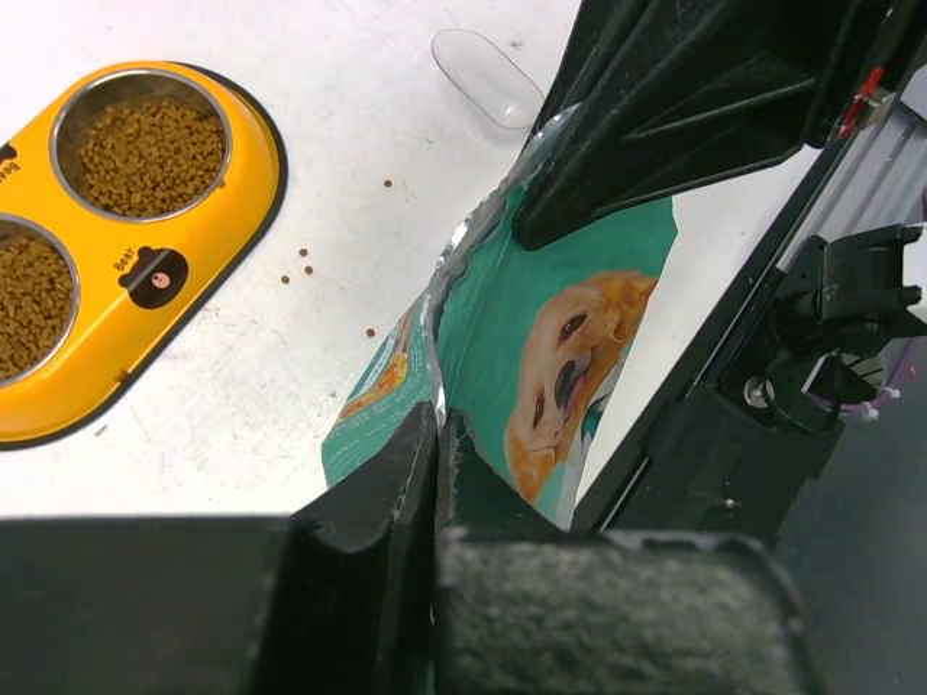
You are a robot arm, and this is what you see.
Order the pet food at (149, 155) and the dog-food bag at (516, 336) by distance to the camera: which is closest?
the dog-food bag
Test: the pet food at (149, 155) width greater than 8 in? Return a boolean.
false
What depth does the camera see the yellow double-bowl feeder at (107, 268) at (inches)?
17.2 in
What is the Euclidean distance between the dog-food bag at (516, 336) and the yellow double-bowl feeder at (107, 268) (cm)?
38.7 cm
